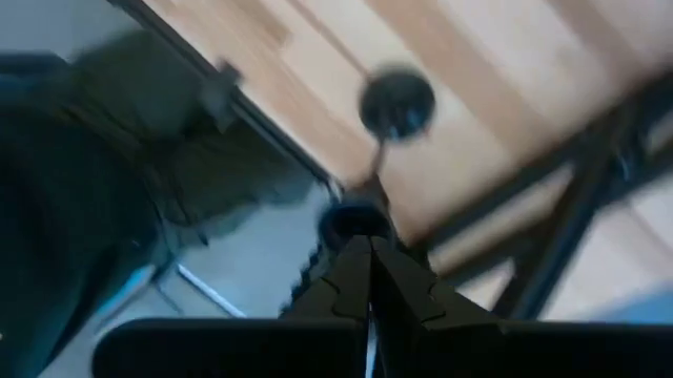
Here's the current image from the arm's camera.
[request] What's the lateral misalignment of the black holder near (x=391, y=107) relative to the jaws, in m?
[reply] right: 0.037
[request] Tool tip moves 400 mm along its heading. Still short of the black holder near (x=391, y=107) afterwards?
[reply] No.
